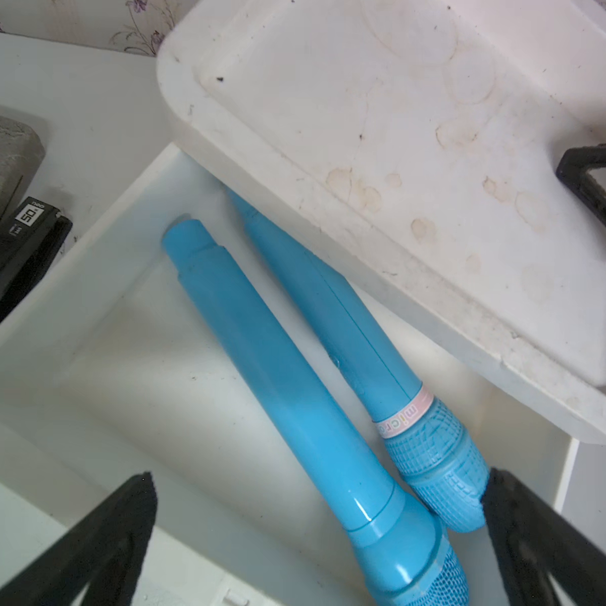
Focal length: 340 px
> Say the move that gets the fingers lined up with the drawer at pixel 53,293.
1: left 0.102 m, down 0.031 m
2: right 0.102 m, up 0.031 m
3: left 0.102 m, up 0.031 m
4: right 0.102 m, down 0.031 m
3
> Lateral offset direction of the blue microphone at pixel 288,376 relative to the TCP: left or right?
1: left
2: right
1
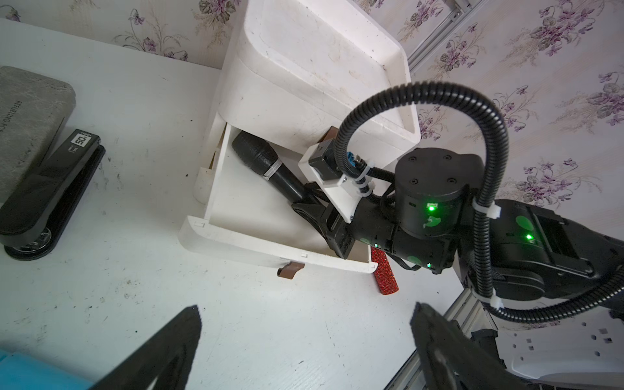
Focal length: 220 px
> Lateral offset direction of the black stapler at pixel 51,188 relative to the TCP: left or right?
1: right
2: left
2
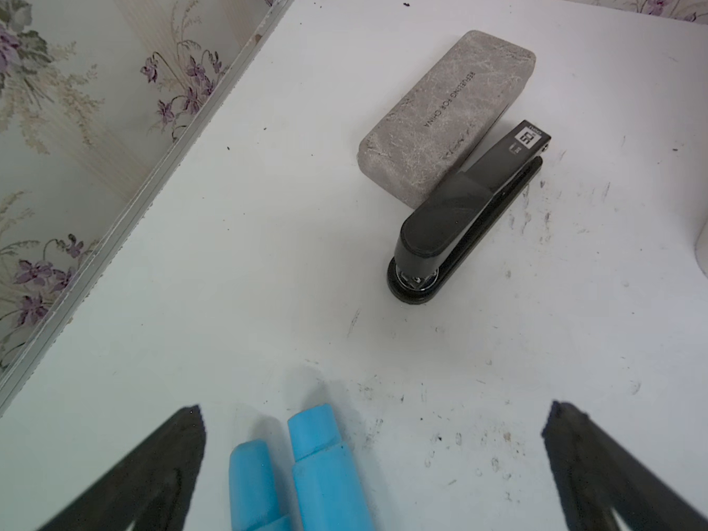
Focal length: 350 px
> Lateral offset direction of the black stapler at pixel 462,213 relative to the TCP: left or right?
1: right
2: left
1
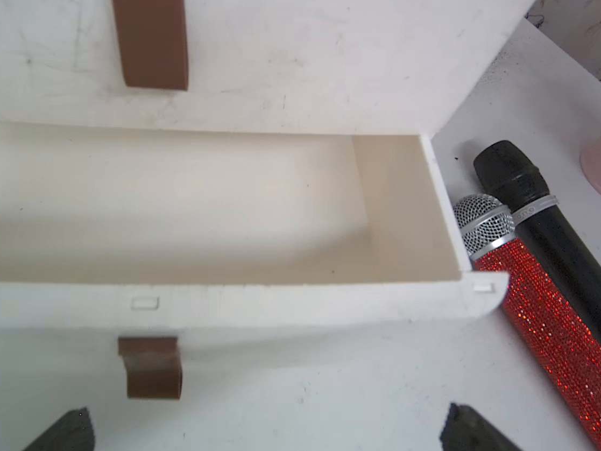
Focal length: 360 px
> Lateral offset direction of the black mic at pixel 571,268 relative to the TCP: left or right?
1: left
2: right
2
